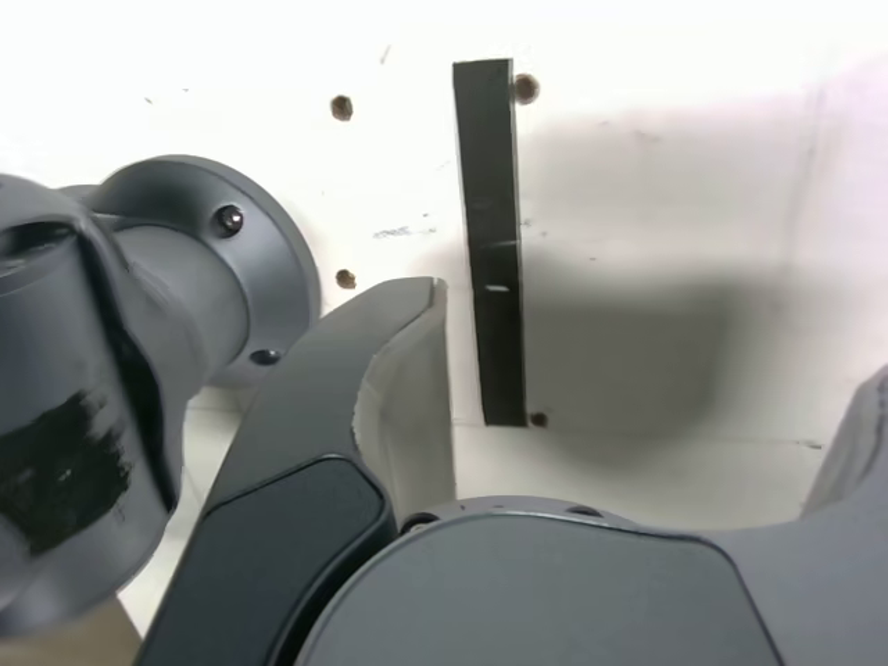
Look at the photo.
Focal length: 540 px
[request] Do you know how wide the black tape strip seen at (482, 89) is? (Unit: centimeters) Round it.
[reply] around 2 cm
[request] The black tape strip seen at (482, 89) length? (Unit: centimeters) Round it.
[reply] around 15 cm
